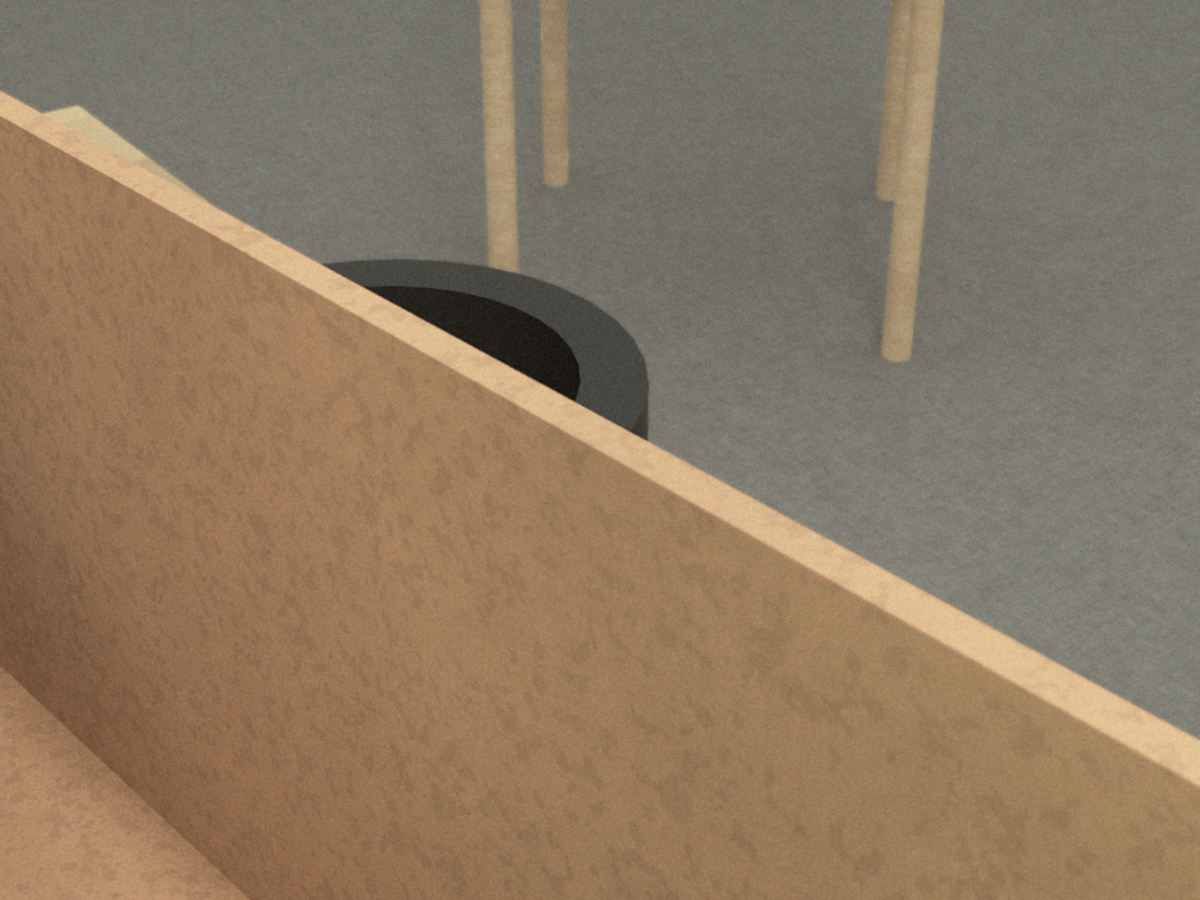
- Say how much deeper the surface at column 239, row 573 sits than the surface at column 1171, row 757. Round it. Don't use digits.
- Four inches.
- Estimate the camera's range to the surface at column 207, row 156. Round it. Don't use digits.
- Eighty-nine inches.
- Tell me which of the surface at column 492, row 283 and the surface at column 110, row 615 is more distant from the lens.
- The surface at column 492, row 283.
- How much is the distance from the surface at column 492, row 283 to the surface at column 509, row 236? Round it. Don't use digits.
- Fifty-six inches.
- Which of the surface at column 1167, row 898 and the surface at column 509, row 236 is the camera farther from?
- The surface at column 509, row 236.
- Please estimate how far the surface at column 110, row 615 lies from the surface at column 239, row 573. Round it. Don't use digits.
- Two inches.
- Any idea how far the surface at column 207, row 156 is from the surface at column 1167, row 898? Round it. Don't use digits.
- Eighty-six inches.
